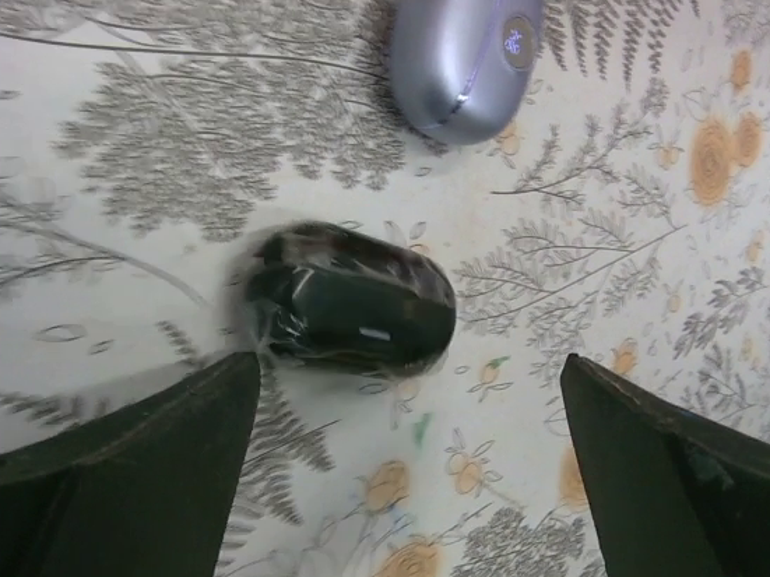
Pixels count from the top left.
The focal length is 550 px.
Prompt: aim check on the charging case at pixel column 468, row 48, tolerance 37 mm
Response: no

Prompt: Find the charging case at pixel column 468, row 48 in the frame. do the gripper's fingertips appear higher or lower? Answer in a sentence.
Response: In the frame, the gripper's fingertips appear lower than the charging case at pixel column 468, row 48.

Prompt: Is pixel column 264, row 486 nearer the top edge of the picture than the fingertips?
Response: No.

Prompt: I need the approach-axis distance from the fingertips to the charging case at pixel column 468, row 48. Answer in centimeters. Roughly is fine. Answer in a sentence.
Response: The forward distance from the fingertips along the approach axis to the charging case at pixel column 468, row 48 is 7 cm.

